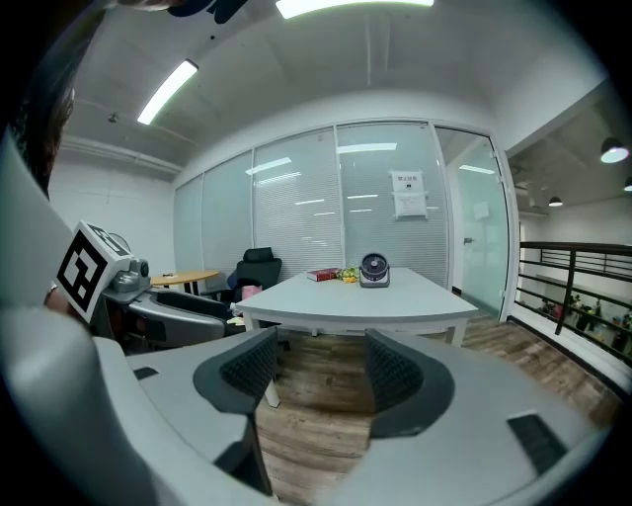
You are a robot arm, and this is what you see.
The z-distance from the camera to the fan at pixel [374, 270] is 79.8 cm.
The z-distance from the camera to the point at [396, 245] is 137.5 cm.
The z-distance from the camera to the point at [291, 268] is 167.3 cm.
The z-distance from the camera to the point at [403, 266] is 137.2 cm.
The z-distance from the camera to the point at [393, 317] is 45.5 cm.
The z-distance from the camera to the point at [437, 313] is 41.1 cm.
